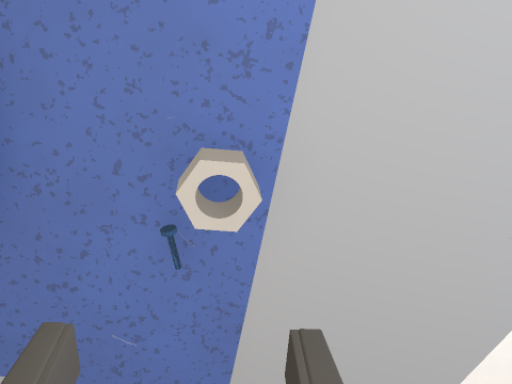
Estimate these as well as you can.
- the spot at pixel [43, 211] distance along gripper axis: 12 centimeters
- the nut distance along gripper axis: 11 centimeters
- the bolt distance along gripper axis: 12 centimeters
